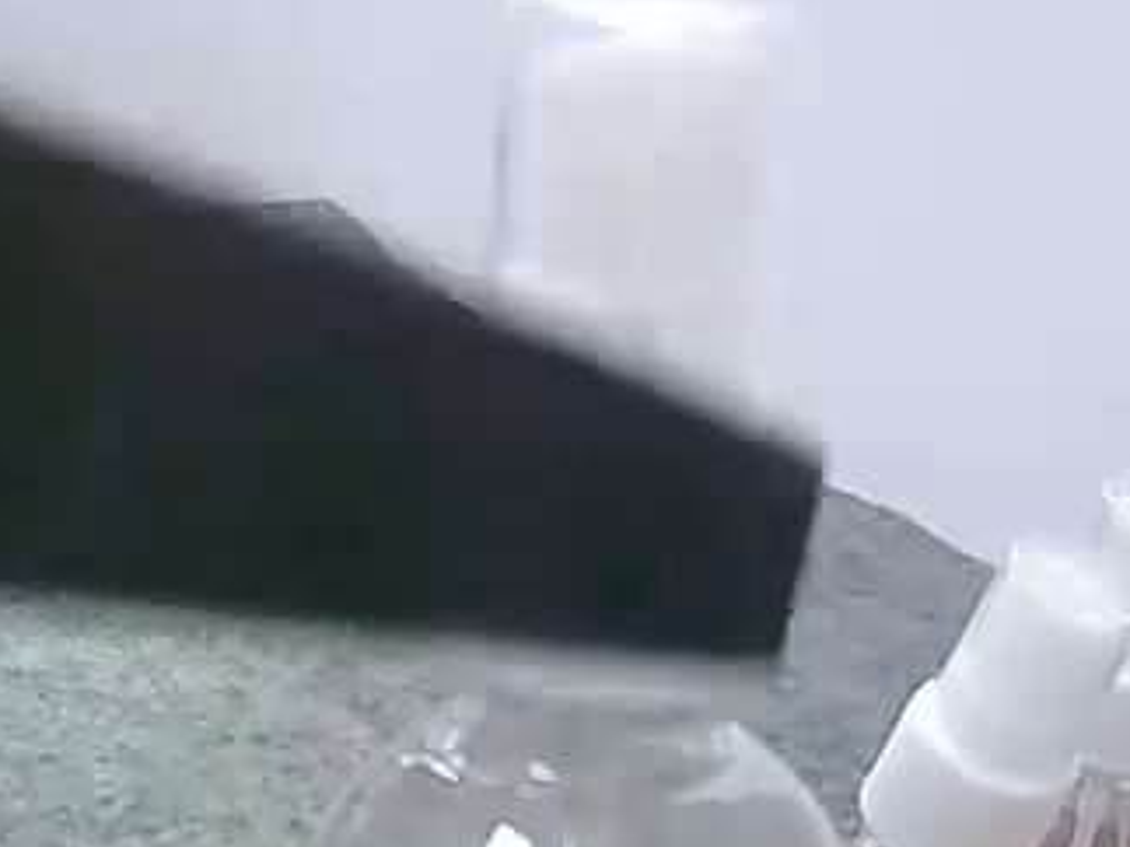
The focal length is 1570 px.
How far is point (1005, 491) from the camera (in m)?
0.50
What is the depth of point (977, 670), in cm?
18.6
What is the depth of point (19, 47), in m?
0.82
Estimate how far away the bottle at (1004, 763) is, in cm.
18.3
